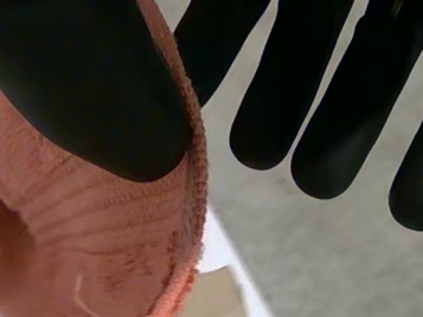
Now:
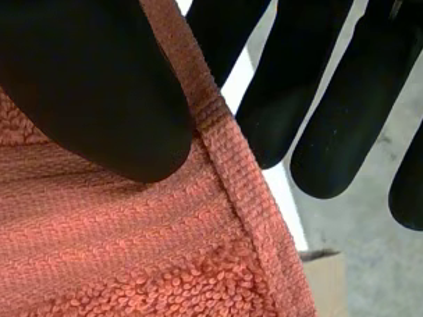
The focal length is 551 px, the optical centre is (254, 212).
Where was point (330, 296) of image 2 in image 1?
[223, 296]
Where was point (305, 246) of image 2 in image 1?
[244, 271]
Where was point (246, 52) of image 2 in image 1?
hidden
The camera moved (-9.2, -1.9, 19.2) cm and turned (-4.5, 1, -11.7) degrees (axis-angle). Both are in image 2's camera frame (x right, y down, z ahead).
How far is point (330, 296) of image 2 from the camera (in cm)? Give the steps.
Same point in image 1: (223, 296)
Lens distortion: small
Without the rotation = (223, 296) rotated by (4.5, -1, 11.7) degrees = (202, 244)
Parallax in x = 202 - 330 = -128 px
Pixels from centre = 202 - 254 = -52 px
Depth = (focal length * move right - pixels from centre * move ahead) / parallax = (551 * (-9.2) - (-52) * 19.2) / (-128) = (-5069.2 - (-998.4)) / (-128) = -4070.8 / (-128) = 31.8 cm
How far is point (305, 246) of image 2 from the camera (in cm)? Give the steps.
Same point in image 1: (244, 271)
Lens distortion: small
Without the rotation = (244, 271) rotated by (4.5, -1, 11.7) degrees = (227, 224)
Parallax in x = 227 - 305 = -78 px
Pixels from centre = 227 - 254 = -27 px
Depth = (focal length * move right - pixels from centre * move ahead) / parallax = (551 * (-9.2) - (-27) * 19.2) / (-78) = (-5069.2 - (-518.4)) / (-78) = -4550.8 / (-78) = 58.3 cm
